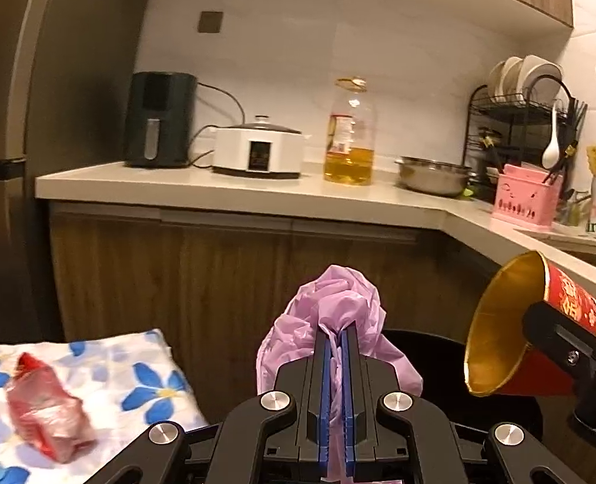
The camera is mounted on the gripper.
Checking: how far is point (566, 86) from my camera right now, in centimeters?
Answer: 92.6 centimeters
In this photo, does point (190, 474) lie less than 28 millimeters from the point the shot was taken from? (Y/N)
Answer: N
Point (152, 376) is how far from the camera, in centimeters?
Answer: 36.7 centimeters
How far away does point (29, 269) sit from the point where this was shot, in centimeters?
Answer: 68.5 centimeters
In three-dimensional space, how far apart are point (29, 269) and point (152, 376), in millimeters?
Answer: 585 millimeters
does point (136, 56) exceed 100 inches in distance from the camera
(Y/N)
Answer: N
